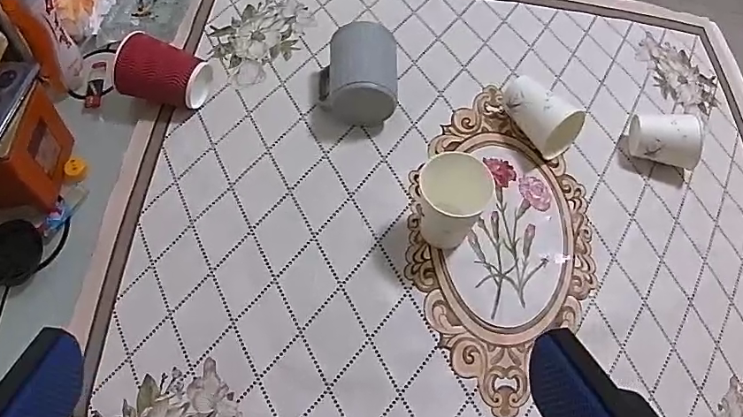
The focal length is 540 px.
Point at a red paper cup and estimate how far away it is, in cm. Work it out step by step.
Pixel: (149, 69)
Edges: (116, 58), (215, 85)
Size in pixels = √((215 − 116)² + (85 − 58)²) = 103 px
True size ≈ 13.4 cm
Depth = focal length × true size / size in pixels = 540 × 13.4 / 103 = 70.3 cm
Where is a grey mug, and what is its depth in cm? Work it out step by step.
Pixel: (360, 78)
Edges: (357, 21), (357, 124)
Size in pixels = 124 − 21 = 103 px
True size ≈ 12.6 cm
Depth = focal length × true size / size in pixels = 540 × 12.6 / 103 = 66.1 cm
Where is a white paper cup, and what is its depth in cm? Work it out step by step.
Pixel: (454, 181)
Edges: (453, 152), (459, 243)
Size in pixels = √((459 − 453)² + (243 − 152)²) = 91 px
True size ≈ 9.2 cm
Depth = focal length × true size / size in pixels = 540 × 9.2 / 91 = 54.6 cm
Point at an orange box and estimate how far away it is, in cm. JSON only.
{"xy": [21, 173], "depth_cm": 55.5}
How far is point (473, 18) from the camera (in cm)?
76.2
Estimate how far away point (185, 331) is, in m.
0.53
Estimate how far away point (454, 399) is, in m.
0.47
